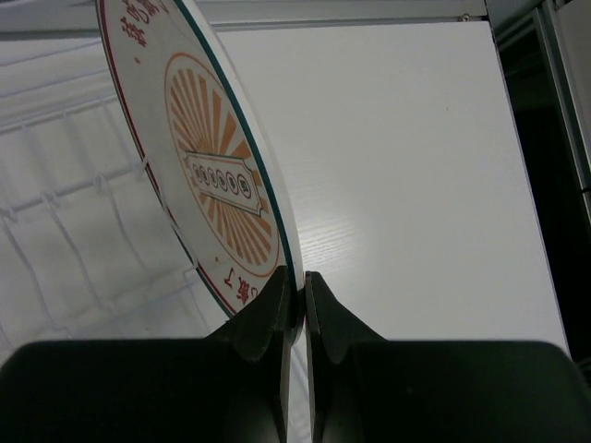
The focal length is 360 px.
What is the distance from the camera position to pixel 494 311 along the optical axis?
0.408 metres

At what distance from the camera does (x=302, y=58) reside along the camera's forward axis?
375 millimetres

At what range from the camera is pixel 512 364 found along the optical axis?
3.2 centimetres

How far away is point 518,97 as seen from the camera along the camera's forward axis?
2.129 ft

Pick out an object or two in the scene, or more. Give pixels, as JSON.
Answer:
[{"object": "orange sunburst plate", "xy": [212, 174]}]

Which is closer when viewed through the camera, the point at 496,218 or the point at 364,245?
the point at 364,245

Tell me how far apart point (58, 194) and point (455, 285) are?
395 mm

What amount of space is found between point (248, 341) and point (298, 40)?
37.0 cm

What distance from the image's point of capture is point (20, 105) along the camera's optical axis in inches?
11.68

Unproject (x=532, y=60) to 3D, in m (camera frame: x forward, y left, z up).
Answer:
(0.612, -0.392, 0.282)

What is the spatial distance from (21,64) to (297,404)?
380 mm

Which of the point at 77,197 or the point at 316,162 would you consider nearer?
the point at 77,197

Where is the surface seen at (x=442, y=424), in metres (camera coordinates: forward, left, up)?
(0.029, -0.011, -0.016)

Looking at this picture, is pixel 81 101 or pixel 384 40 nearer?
pixel 81 101

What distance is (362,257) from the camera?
1.212 feet

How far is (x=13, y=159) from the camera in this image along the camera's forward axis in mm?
291

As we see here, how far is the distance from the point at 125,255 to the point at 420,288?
290 mm

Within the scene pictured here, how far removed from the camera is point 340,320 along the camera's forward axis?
0.092m
